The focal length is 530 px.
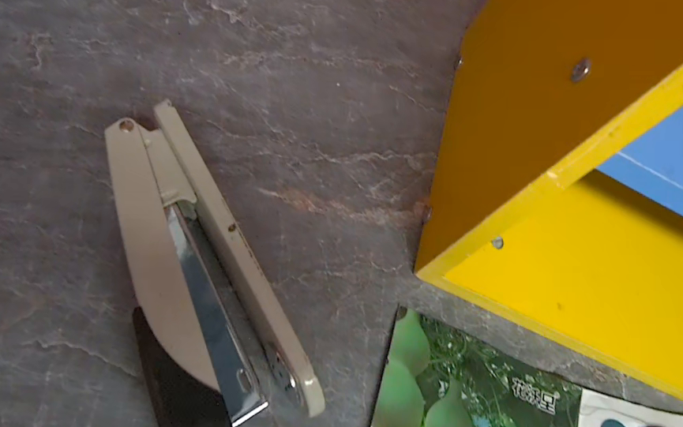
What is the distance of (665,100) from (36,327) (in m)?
0.251

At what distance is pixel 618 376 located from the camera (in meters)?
0.325

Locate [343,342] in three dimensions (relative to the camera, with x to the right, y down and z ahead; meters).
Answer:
(0.002, 0.059, 0.275)

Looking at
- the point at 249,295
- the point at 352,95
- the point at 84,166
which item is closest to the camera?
the point at 249,295

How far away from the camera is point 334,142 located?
0.321 meters

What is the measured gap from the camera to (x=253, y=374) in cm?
23.2

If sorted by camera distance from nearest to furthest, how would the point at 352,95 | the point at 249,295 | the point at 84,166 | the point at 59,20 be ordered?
the point at 249,295
the point at 84,166
the point at 59,20
the point at 352,95

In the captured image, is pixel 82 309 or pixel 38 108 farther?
pixel 38 108

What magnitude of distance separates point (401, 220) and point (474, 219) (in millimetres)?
70

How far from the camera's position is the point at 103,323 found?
24.2 centimetres

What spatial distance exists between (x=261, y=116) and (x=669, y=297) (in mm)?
288

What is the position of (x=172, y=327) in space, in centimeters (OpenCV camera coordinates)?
(-6.8, 4.2, 22.7)

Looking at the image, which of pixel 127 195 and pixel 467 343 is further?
pixel 467 343

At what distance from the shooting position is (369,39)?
0.366m

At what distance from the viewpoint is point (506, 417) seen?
0.935ft

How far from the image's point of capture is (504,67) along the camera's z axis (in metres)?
0.288

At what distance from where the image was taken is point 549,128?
211mm

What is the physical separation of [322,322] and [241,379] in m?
0.058

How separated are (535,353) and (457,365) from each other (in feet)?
0.186

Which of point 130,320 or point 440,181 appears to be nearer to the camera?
point 130,320

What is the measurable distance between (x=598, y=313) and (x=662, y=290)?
63mm

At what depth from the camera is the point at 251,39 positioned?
330mm

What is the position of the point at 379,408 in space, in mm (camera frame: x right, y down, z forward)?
(19, 86, 265)
